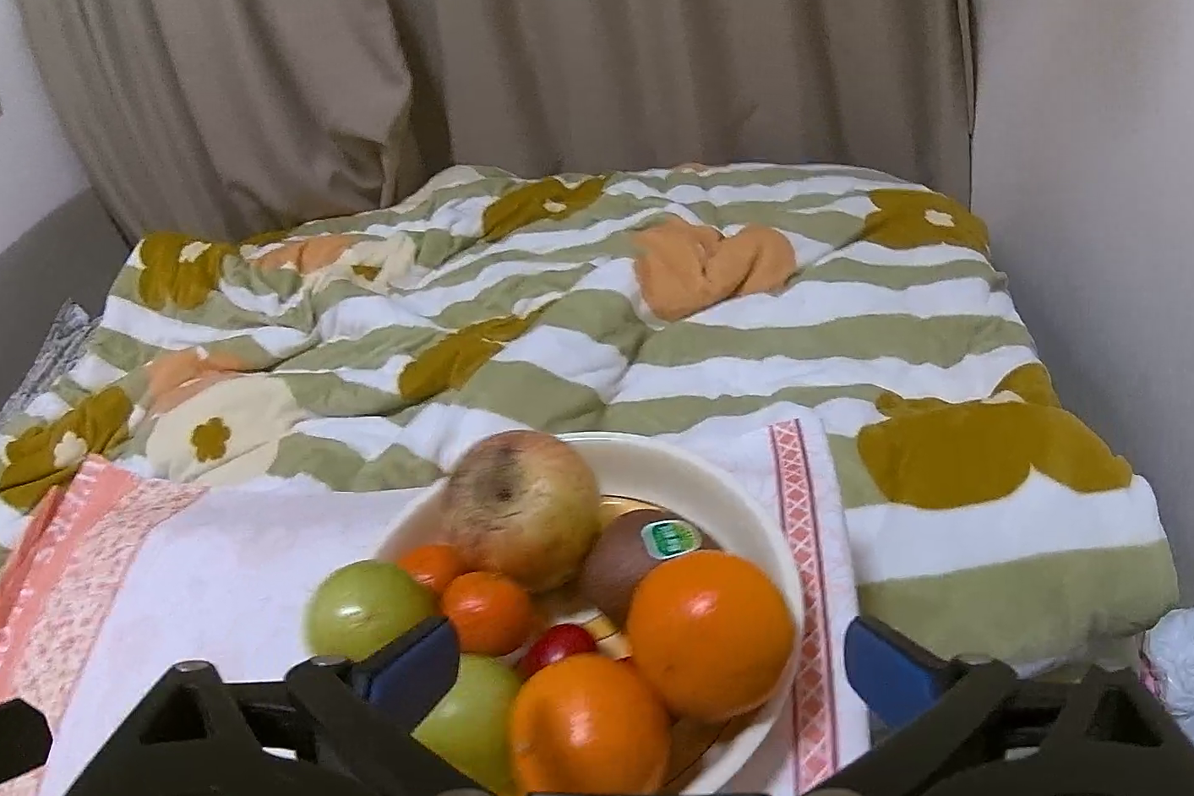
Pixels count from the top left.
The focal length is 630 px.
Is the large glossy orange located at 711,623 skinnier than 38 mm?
no
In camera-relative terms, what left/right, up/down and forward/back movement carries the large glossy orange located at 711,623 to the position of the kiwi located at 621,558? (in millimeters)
left 30 / up 13 / forward 58
